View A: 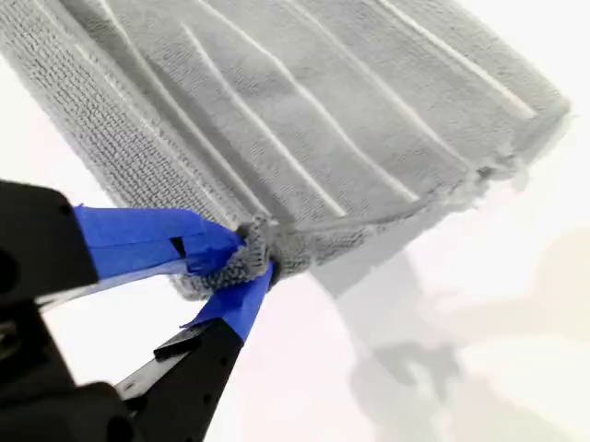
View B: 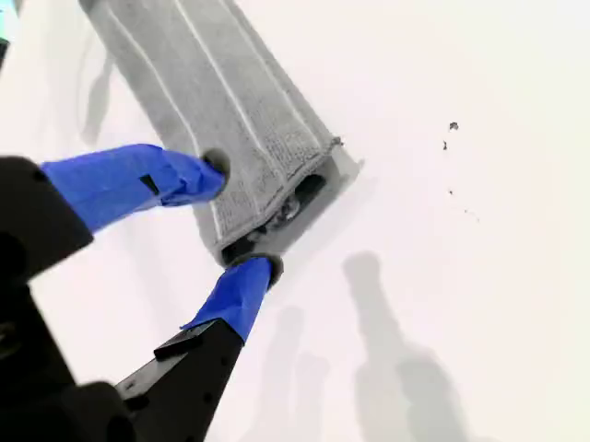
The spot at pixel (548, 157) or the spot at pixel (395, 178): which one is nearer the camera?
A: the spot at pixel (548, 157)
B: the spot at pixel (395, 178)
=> A
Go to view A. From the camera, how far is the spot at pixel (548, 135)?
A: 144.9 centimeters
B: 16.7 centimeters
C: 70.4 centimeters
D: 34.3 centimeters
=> B
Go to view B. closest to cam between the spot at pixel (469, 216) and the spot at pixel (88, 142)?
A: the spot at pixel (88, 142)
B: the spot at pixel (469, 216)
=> B
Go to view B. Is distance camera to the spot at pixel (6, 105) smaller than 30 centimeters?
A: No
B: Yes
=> A
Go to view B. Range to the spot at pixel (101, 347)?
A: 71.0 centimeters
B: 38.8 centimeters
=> B
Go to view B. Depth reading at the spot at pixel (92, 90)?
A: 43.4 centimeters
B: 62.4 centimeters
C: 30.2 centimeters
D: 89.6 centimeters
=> A
